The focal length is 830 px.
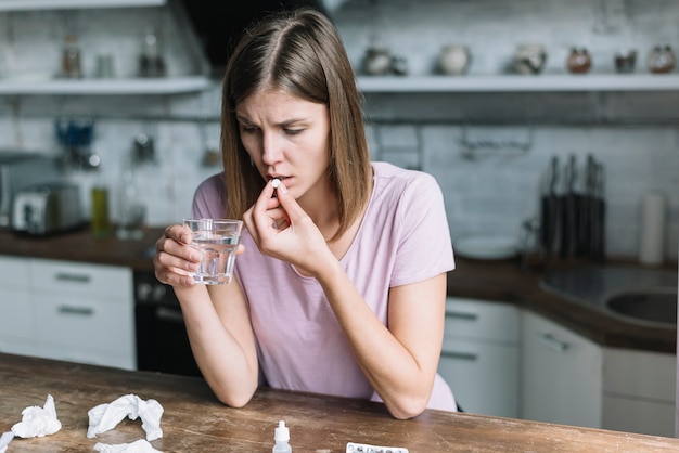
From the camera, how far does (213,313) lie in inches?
66.5

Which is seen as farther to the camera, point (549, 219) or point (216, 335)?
point (549, 219)

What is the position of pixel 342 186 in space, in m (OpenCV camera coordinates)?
(0.01, -0.08, 1.77)

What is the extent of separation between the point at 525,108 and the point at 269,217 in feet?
6.69

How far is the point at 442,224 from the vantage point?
1.79 meters

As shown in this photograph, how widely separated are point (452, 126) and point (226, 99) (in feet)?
6.12

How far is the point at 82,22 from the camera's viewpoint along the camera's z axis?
13.2ft

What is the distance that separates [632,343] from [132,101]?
8.61ft

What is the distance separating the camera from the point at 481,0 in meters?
3.32

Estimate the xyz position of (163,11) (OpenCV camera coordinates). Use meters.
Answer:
(-0.82, -1.00, 3.84)

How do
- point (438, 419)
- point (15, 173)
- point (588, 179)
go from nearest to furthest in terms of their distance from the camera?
point (438, 419) → point (588, 179) → point (15, 173)

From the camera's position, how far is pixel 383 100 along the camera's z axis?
3545 millimetres

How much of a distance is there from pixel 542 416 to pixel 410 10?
1715mm

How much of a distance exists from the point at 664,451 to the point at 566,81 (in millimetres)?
1876

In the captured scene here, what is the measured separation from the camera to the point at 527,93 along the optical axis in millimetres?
3346

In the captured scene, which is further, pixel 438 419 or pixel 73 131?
pixel 73 131

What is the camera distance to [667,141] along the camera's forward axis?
3.19 m

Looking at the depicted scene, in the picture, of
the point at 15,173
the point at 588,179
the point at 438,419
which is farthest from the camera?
the point at 15,173

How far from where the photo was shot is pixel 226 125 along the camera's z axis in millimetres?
1771

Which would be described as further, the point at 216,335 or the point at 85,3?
the point at 85,3

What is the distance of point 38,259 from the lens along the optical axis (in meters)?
3.54

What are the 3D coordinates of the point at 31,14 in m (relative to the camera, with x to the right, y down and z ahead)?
(-1.53, -1.06, 4.12)

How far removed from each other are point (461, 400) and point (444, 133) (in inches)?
45.0
